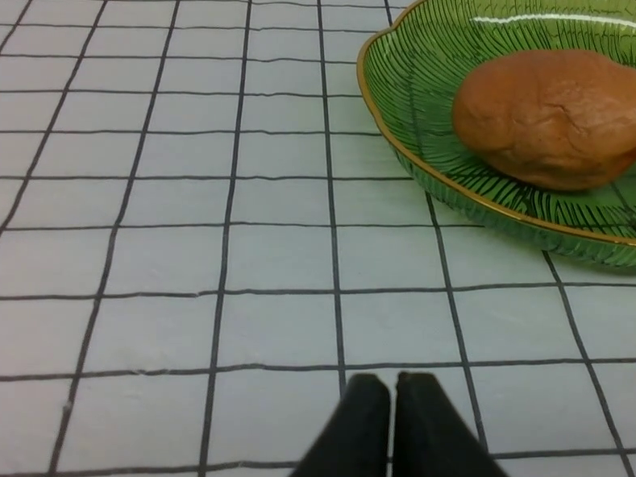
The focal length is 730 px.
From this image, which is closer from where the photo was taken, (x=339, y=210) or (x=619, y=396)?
(x=619, y=396)

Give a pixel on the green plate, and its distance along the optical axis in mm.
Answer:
[407,83], 413 mm

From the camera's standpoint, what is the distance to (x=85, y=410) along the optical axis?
0.859 feet

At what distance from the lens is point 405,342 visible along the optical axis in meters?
0.284

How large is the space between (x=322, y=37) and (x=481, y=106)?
17.7cm

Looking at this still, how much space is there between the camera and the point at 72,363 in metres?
0.277

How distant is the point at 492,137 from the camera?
334mm

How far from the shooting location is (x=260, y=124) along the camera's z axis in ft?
1.312

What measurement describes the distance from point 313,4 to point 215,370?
0.325 metres

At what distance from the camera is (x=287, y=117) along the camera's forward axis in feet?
1.331

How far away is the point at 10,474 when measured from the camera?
0.244 metres

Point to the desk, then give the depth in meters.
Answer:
(101, 269), 0.315 meters

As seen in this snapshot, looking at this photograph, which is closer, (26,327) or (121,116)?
(26,327)

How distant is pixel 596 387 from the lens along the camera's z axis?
26.7 cm

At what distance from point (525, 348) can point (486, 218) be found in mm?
58

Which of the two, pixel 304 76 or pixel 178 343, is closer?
pixel 178 343

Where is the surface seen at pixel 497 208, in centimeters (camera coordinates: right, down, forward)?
(7.1, -1.2, 28.5)

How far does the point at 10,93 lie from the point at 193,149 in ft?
0.384

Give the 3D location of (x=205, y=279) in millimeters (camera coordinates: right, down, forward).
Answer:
(-47, 17, 310)
